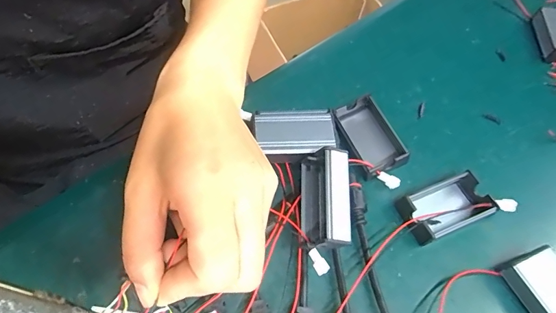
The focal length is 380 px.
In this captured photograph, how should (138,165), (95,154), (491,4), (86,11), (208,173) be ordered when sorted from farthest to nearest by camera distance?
(491,4)
(95,154)
(86,11)
(138,165)
(208,173)

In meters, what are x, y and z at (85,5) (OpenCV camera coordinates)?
(-0.111, -0.087, 0.212)

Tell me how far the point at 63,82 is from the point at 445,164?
0.28 metres

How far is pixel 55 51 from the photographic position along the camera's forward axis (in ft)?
0.77

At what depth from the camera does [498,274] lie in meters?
0.24

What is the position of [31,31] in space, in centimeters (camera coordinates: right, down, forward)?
(-14.5, -7.3, 21.3)

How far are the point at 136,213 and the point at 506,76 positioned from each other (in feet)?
1.01

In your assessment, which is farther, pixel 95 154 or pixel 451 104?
pixel 95 154

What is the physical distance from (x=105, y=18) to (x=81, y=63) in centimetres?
4.6

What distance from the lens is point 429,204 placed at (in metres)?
0.25

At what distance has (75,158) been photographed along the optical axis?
1.074 feet

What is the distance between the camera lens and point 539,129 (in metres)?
0.30

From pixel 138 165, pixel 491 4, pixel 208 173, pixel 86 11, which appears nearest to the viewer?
pixel 208 173

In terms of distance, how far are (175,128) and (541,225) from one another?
0.782ft

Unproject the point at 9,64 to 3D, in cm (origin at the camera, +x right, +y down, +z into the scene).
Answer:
(-16.9, -5.8, 22.7)

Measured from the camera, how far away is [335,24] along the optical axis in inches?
47.58

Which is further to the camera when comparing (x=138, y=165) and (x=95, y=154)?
(x=95, y=154)

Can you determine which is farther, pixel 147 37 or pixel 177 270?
pixel 147 37

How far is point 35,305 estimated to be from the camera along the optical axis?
5.86 inches

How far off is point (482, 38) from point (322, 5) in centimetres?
94.1

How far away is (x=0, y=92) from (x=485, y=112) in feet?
1.11

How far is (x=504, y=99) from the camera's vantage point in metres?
0.32

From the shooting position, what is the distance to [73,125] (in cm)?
28.1
